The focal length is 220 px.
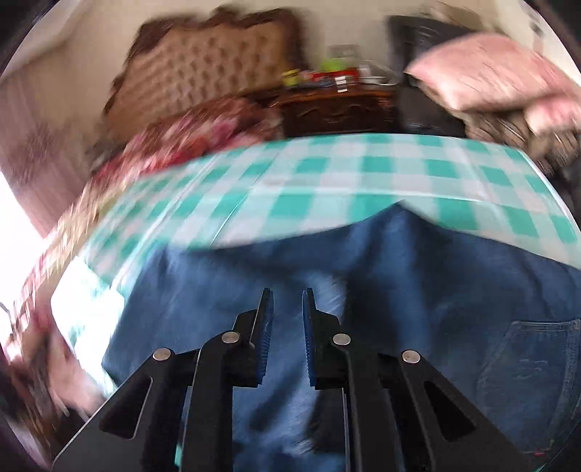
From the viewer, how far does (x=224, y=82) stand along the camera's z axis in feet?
3.850

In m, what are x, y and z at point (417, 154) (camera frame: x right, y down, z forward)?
(0.221, -0.155, 0.330)

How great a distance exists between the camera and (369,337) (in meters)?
0.157

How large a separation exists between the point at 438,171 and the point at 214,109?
48.03 inches

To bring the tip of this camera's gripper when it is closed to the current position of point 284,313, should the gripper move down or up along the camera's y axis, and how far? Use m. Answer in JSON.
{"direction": "down", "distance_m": 0.025}

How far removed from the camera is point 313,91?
0.924 metres

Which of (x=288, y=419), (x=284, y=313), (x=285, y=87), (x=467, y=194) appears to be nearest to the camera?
(x=288, y=419)

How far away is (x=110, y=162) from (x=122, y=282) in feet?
4.770

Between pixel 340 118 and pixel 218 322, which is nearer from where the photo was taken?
pixel 218 322

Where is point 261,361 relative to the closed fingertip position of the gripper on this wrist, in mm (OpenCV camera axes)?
(-12, 7, -56)

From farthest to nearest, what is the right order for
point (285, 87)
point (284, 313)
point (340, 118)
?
1. point (285, 87)
2. point (340, 118)
3. point (284, 313)

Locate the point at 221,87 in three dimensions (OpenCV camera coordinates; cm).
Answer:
(-48.1, -105.3, 120.4)

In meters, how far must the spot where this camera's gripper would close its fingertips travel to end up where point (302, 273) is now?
0.084

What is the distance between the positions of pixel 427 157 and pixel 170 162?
2.891 ft

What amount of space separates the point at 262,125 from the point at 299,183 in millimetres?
868

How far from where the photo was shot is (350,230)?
231mm

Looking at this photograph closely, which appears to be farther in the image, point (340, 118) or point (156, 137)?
point (156, 137)

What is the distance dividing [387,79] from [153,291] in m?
1.263

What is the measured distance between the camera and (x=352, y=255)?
0.682 feet

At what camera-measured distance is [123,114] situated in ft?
4.681

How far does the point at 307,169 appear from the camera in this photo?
37.4 centimetres

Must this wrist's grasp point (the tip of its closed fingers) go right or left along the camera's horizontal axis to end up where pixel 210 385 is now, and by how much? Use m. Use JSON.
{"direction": "left", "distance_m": 0.025}

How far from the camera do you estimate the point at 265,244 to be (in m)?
0.252

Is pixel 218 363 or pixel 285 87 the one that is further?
pixel 285 87

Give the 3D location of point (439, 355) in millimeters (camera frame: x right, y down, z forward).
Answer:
(107, 83, 122)

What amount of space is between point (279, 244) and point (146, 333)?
200 millimetres

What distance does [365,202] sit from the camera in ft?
0.923
